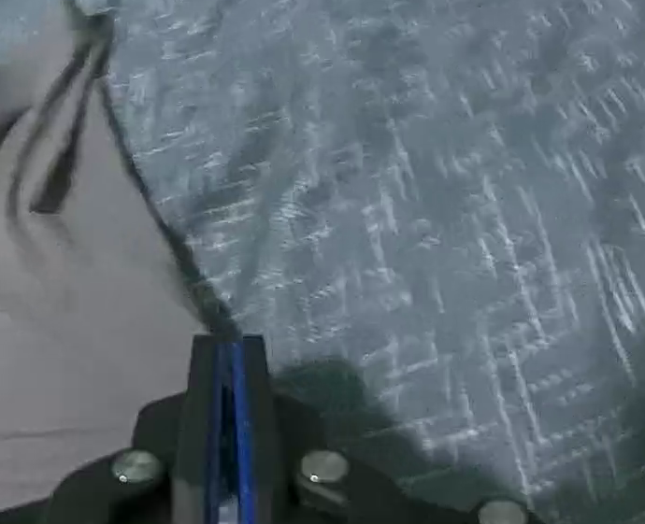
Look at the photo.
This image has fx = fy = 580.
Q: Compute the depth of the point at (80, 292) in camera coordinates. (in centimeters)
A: Its depth is about 18.1 centimeters.
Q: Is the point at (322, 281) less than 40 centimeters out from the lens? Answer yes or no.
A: Yes
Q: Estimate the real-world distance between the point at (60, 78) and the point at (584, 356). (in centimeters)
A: Somewhere around 23.7 centimeters.
